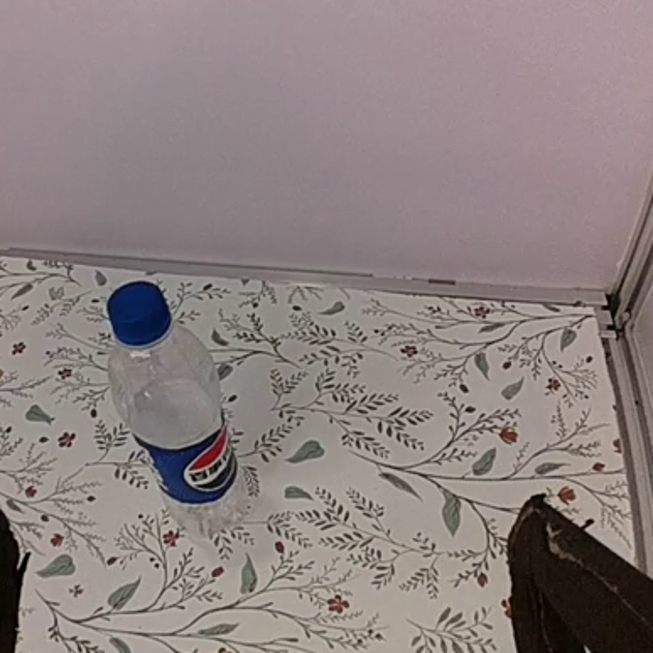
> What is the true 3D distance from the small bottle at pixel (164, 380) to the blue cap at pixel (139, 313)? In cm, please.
4.3
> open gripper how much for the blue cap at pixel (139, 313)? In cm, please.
2.8
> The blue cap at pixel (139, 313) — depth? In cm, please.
27.3
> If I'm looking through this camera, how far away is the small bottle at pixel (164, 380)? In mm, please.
292
